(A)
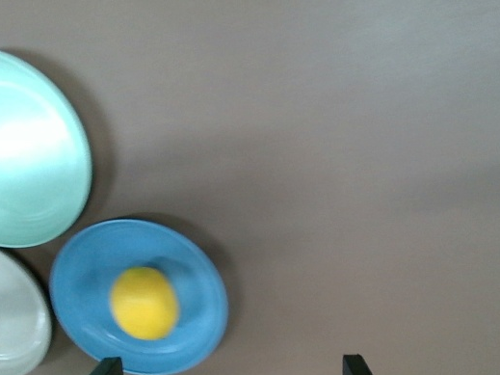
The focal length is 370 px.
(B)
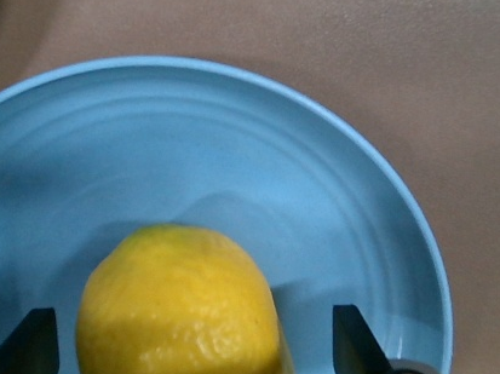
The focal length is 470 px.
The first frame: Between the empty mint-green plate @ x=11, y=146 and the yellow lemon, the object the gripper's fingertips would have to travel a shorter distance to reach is the yellow lemon.
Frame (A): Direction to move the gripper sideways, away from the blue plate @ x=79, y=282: right.
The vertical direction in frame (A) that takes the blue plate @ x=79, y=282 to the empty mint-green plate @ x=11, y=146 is up.
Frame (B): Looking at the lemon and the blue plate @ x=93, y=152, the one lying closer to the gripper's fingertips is the lemon.
